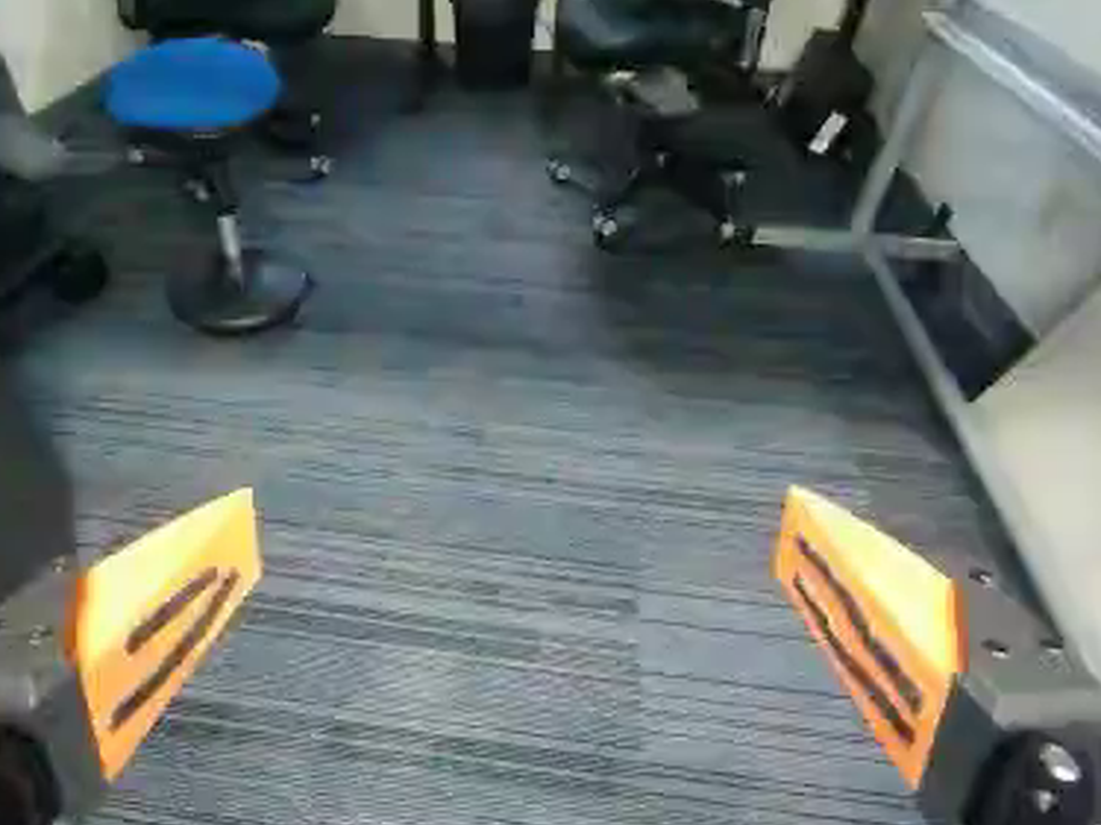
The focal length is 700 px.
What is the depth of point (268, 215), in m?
2.049
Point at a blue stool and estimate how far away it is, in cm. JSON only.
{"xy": [186, 98], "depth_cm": 131.0}
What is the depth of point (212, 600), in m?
0.171
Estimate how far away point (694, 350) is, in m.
1.655
